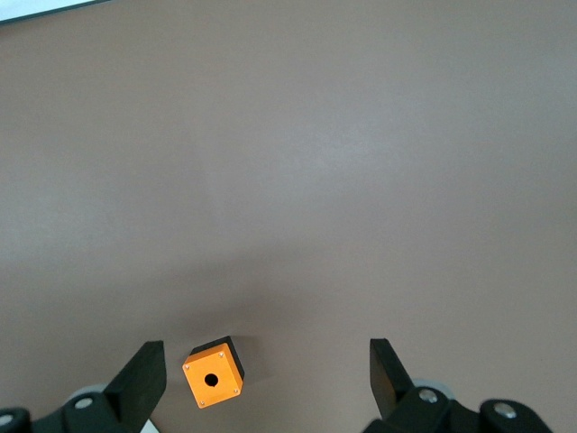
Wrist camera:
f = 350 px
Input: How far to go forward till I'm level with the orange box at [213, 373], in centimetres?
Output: 36.5 cm along the approach axis.
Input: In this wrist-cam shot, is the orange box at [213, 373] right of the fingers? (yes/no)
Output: No
